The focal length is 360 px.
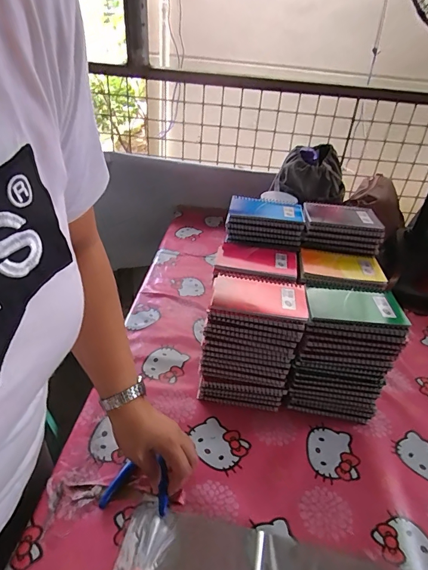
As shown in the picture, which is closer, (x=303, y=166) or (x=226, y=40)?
(x=303, y=166)

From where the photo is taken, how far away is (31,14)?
200mm

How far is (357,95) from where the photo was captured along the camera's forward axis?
1021 millimetres

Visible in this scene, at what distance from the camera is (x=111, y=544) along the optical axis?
42.1 centimetres

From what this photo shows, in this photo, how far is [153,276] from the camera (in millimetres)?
885

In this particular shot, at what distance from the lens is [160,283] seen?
33.90 inches

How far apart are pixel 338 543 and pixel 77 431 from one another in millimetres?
375

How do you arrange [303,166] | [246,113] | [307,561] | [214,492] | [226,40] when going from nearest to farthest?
[307,561] < [214,492] < [303,166] < [246,113] < [226,40]

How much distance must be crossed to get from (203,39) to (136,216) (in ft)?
4.948

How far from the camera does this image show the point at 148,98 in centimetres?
104.2

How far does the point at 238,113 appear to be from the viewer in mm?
1055

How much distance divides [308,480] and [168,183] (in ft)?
3.140

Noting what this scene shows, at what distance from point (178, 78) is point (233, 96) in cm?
15.8

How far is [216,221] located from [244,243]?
1.706 ft

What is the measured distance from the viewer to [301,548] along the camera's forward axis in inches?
16.92

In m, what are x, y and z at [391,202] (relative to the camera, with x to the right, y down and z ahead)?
(0.468, -0.218, 0.954)

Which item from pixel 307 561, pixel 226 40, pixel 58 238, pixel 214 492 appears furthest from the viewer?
pixel 226 40

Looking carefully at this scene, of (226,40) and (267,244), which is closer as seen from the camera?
(267,244)

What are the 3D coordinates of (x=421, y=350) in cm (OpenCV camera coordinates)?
(42.2, 13.4, 73.5)

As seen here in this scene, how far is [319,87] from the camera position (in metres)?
1.027

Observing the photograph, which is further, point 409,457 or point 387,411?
point 387,411

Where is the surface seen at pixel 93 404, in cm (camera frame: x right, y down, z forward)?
(-18.9, 18.7, 56.6)

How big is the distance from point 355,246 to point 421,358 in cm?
27.5
